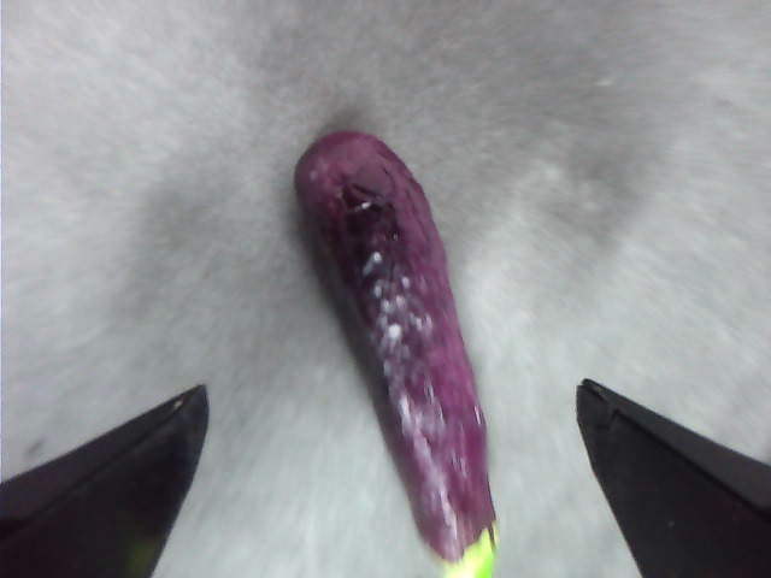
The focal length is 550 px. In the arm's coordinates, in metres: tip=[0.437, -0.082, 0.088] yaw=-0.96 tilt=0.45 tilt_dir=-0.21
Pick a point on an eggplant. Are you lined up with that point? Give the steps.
Eggplant: pixel (363, 201)
Where the gripper would land: (328, 352)
Gap right in the image ≈ 0.003 m
Gap up in the image ≈ 0.052 m
Image right, in the arm's axes = (cos(yaw), sin(yaw)) = (cos(-0.96), sin(-0.96)) = (0.574, -0.819)
Image up, in the arm's axes = (-sin(yaw), cos(yaw)) = (0.819, 0.574)
Move = gap right × image right + gap up × image up = 0.003 × (0.574, -0.819) + 0.052 × (0.819, 0.574) = (0.044, 0.027) m
New position = tip + move = (0.437, -0.082) + (0.044, 0.027) = (0.481, -0.055) m
Length of the move = √(0.044² + 0.027²) = 0.052 m
Lined up (within 0.02 m)? 0.052 ≥ 0.02, so no
